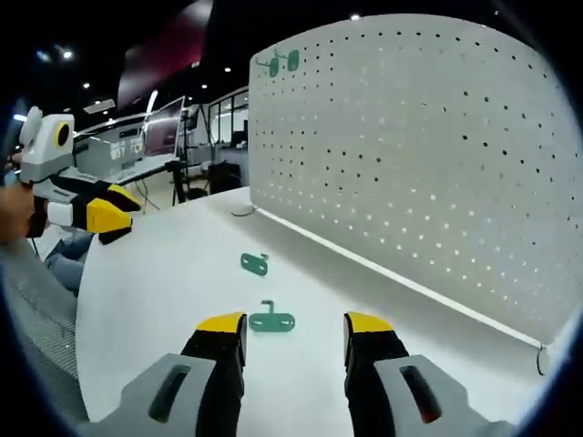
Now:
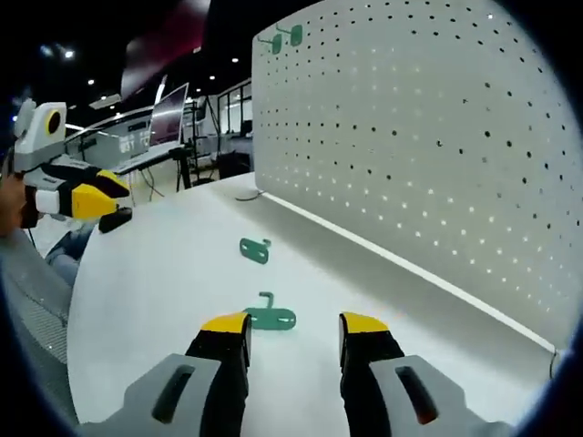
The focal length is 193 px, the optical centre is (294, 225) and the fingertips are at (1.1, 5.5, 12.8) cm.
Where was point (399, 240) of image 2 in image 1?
[394, 258]
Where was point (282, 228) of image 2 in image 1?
[278, 244]
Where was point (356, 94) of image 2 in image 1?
[349, 122]
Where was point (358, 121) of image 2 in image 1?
[351, 148]
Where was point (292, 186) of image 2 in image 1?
[286, 203]
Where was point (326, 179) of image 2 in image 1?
[318, 199]
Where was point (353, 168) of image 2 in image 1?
[346, 191]
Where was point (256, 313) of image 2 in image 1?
[260, 318]
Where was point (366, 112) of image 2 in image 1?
[358, 140]
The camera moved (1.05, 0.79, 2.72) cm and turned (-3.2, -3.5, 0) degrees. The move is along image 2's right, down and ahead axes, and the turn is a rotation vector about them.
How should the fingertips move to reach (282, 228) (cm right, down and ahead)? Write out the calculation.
Same point in image 1: (278, 244)
Lens distortion: small
With the camera's turn undone = (278, 244) rotated by (3.2, 3.5, 0) degrees = (290, 233)
Disparity in x = 290 - 282 = 8 px, too small to triangulate
Depth ≈ 29.1 cm
Right of the camera = (x - centre x) × depth / focal length = (282 - 294) × 29.1 / 193 = -1.8 cm
Down from the camera = (y - centre y) × depth / focal length = (228 - 225) × 29.1 / 193 = 0.5 cm
From the fingertips = (right, down, depth) - fingertips = (-1.8, 0.5, 29.1) - (1.1, 5.5, 12.8) = (-2.9, -5.0, 16.3) cm
Between the fingers? no
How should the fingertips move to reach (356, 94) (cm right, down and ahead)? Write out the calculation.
Same point in image 1: (349, 122)
Lens distortion: too large to triangulate
Depth ≈ 18.0 cm
Right of the camera ≈ 7.3 cm
Down from the camera ≈ -15.5 cm
From the fingertips = (right, down, depth) - fingertips = (7.3, -15.5, 18.0) - (1.1, 5.5, 12.8) = (6.2, -21.0, 5.2) cm
Between the fingers? no
